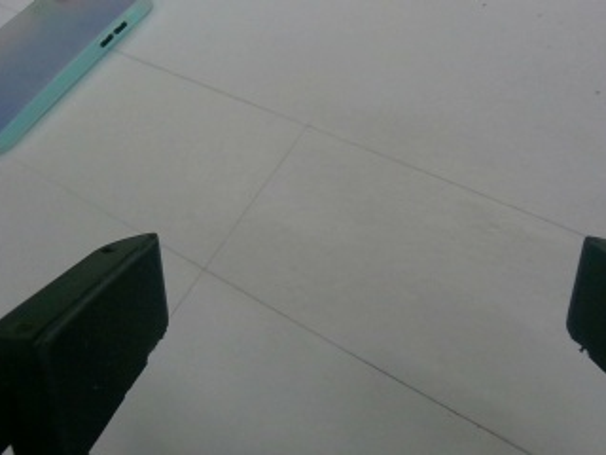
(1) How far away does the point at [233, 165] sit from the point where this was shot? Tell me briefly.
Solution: Looking through the camera, the point at [233, 165] is about 22 cm away.
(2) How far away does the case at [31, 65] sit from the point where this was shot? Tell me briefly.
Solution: Looking through the camera, the case at [31, 65] is about 26 cm away.
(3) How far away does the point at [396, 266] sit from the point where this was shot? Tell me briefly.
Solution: Looking through the camera, the point at [396, 266] is about 18 cm away.
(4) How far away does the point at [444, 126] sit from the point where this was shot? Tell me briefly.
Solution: Looking through the camera, the point at [444, 126] is about 21 cm away.
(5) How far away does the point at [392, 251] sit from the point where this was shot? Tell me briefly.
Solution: Looking through the camera, the point at [392, 251] is about 18 cm away.
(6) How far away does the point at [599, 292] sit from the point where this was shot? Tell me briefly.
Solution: Looking through the camera, the point at [599, 292] is about 8 cm away.
